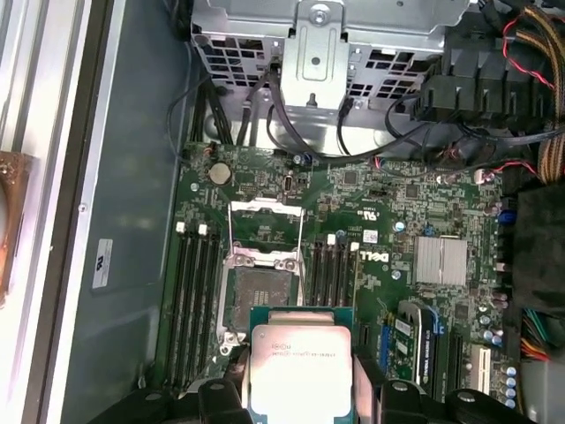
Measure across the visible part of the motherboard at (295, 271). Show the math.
Actual span ≈ 30.2 cm
Opposite edges: (167, 266), (496, 281)
Span in pixels = √((496 − 167)² + (281 − 266)²) = 329 px
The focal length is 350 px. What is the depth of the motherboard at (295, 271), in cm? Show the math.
Depth = focal length × actual span ÷ span in pixels = 350 × 30.2 ÷ 329 = 32.1 cm
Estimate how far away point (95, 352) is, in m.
0.221
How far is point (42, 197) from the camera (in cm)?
35.6
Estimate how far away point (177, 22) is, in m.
0.281
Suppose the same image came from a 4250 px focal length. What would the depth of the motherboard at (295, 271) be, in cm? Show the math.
Depth = focal length × actual span ÷ span in pixels = 4250 × 30.2 ÷ 329 = 390.1 cm
